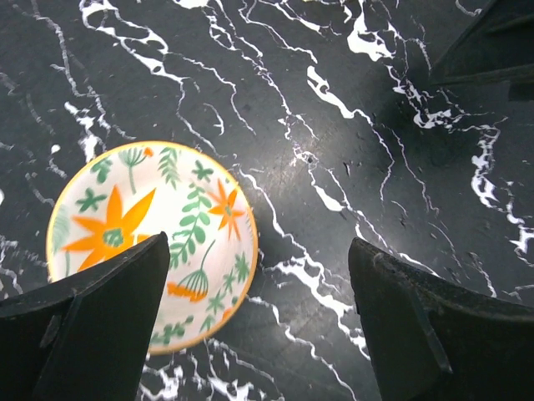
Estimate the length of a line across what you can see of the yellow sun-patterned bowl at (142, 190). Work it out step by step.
Actual span ≈ 12.2 cm
Opposite edges: (74, 176), (241, 300)
Span in pixels = √((241 - 74)² + (300 - 176)²) = 208 px
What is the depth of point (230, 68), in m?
0.252
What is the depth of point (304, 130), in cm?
25.2
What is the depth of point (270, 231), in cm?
24.7
